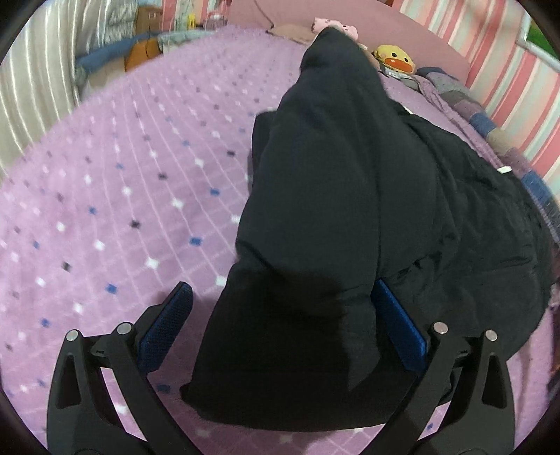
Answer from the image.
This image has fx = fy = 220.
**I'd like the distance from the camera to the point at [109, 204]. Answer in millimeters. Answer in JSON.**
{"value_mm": 125}

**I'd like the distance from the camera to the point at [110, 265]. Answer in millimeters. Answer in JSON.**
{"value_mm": 103}

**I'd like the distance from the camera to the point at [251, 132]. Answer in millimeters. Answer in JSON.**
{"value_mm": 216}

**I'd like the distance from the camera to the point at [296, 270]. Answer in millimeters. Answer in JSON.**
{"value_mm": 88}

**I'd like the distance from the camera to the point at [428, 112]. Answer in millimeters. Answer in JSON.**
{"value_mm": 641}

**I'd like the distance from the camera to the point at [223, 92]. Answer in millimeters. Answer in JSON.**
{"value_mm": 271}

